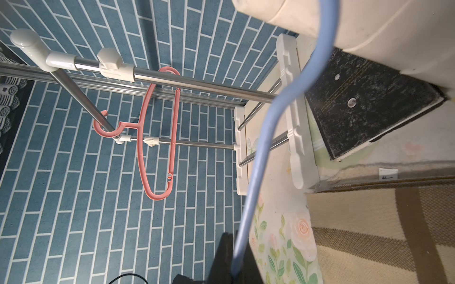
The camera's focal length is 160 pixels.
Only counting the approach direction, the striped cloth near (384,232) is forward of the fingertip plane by 3.1 in.
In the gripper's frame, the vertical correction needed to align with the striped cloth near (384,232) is 3.9 in down.
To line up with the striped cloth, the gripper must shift right.
